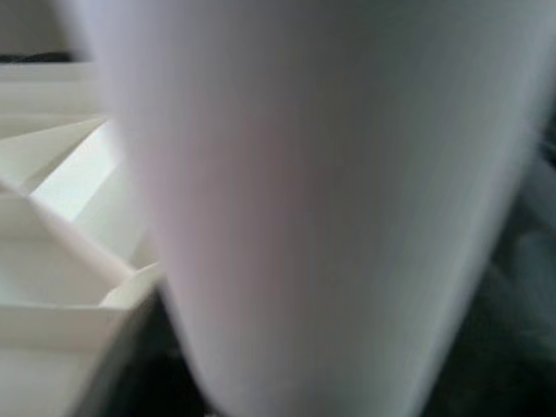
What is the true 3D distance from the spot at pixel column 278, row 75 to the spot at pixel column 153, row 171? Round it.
3 centimetres
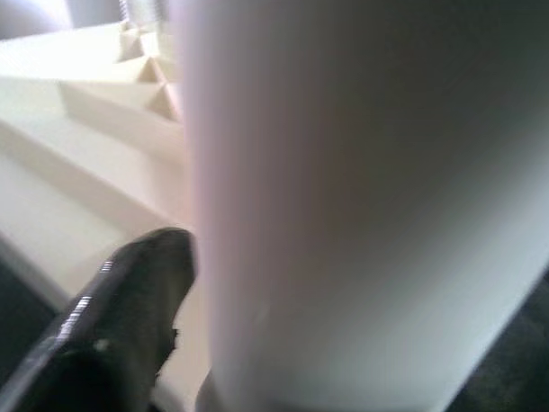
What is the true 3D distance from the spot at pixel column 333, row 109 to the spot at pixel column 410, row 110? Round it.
1 centimetre
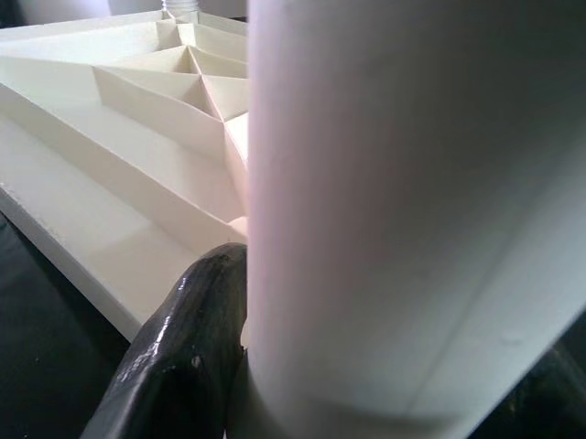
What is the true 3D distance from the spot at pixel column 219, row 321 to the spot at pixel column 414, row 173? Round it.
4 centimetres
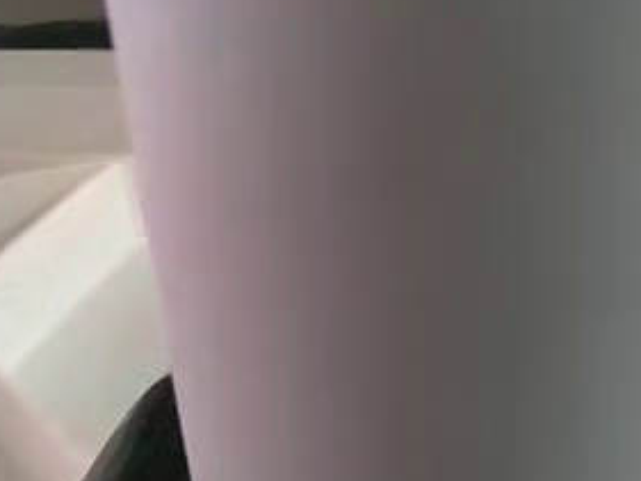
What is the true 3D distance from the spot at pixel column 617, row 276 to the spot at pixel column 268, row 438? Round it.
2 centimetres
